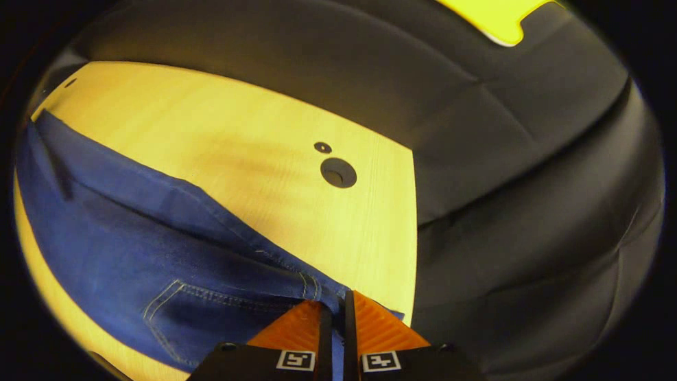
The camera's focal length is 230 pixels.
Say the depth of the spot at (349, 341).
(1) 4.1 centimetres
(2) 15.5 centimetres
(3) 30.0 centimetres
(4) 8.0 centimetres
4
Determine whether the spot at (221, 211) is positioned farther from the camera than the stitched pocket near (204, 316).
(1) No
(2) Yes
2
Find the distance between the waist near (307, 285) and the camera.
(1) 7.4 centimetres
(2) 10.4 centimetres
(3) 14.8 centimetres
3
